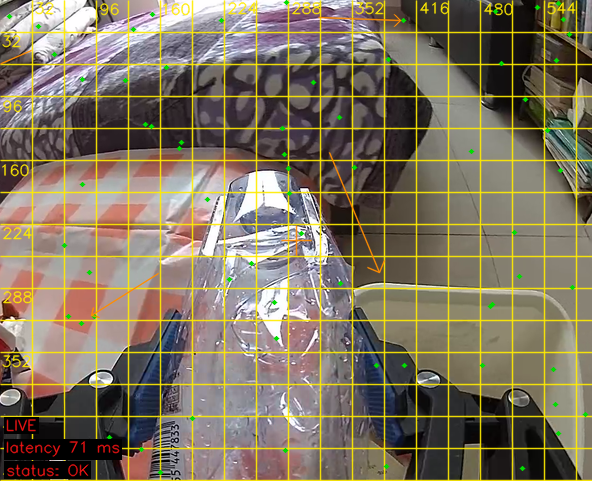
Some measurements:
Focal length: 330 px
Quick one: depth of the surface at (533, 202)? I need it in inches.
25.4
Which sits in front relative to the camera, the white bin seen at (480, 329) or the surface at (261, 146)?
white bin seen at (480, 329)
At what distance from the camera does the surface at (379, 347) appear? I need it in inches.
3.6
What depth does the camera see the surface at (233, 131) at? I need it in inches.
17.3
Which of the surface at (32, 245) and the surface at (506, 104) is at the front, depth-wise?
surface at (32, 245)
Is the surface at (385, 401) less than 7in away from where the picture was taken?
Yes
